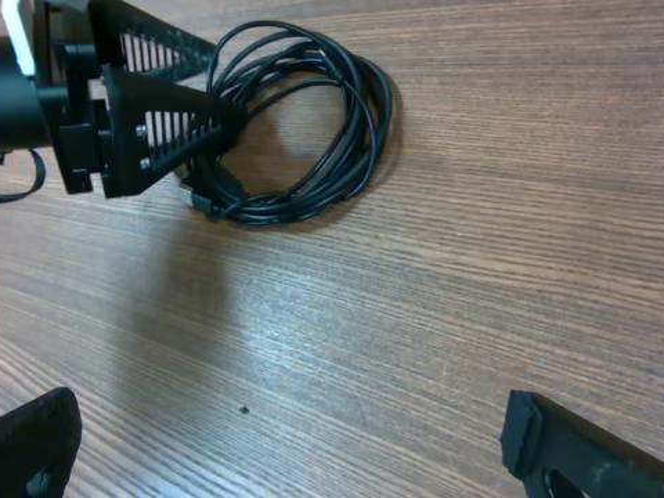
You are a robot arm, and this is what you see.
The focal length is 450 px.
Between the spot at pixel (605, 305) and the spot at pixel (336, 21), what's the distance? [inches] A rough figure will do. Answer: 9 in
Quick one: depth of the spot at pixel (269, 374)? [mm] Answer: 241 mm
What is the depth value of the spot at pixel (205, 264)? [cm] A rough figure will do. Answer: 28 cm
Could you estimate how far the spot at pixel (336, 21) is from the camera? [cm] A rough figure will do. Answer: 29 cm
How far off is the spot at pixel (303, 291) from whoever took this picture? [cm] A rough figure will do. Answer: 25 cm
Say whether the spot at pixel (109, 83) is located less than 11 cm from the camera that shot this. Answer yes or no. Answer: no
